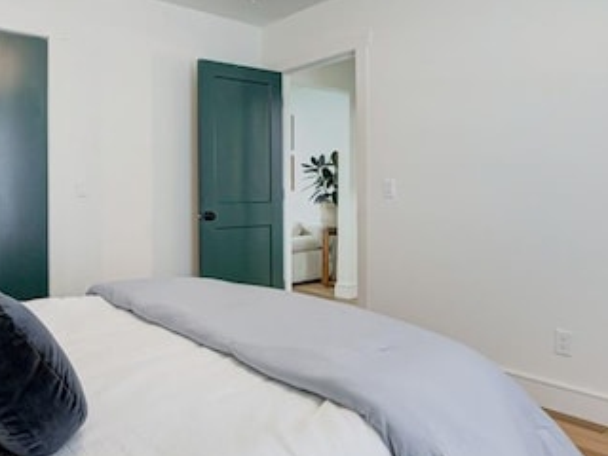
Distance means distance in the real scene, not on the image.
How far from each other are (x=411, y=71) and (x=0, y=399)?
2.97 m

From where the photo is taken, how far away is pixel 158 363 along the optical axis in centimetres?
126

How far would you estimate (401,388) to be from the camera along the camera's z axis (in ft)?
3.69

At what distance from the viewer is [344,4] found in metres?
3.51

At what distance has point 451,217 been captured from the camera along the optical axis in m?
3.10

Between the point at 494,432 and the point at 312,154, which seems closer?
the point at 494,432

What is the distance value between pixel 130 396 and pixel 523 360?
2372 mm

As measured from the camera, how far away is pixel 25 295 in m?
2.83

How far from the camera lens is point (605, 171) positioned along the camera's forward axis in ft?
8.52

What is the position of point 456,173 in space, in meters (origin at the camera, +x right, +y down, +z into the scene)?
(0.83, -0.32, 3.06)

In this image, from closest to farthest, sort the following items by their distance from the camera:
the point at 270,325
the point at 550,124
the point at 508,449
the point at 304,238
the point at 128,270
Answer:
1. the point at 508,449
2. the point at 270,325
3. the point at 550,124
4. the point at 128,270
5. the point at 304,238

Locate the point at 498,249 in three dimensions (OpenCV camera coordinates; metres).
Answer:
(0.99, 0.10, 2.95)

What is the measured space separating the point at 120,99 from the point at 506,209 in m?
2.45

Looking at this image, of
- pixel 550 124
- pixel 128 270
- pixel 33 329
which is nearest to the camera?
pixel 33 329

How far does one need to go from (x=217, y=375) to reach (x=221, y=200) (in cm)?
259

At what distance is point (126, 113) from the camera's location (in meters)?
3.28

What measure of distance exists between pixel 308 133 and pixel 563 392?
4.59 metres

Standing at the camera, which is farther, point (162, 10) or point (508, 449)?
point (162, 10)

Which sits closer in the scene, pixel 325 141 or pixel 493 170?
pixel 493 170

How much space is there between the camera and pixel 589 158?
8.64 ft

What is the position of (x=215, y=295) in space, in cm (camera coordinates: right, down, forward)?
(-33, 24, 181)

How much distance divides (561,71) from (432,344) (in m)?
1.87

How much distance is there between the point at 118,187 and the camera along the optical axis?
3268 mm
